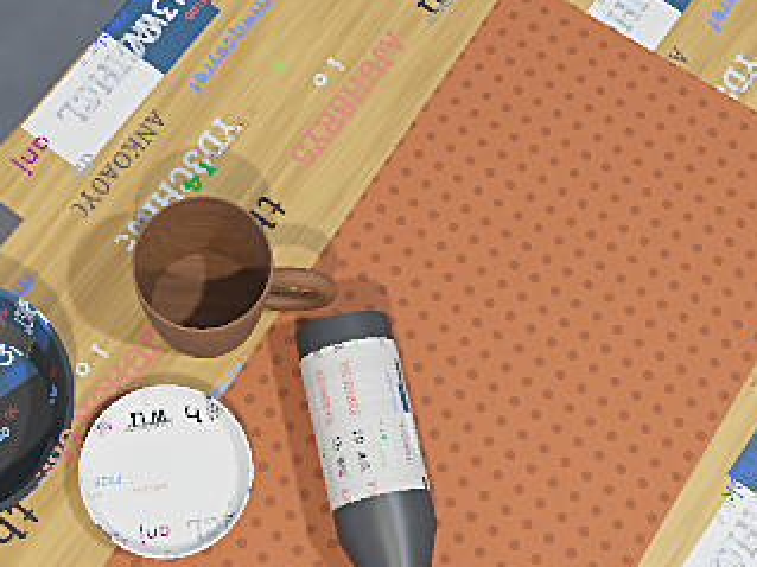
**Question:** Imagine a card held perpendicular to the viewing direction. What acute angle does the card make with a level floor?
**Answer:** Roughly 18 deg.

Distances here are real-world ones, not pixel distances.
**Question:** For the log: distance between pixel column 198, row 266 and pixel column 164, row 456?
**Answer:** Roughly 0.104 m.

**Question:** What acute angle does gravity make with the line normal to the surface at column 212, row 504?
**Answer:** Roughly 0 deg.

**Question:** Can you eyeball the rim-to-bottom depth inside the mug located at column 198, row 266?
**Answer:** Roughly 0.071 m.

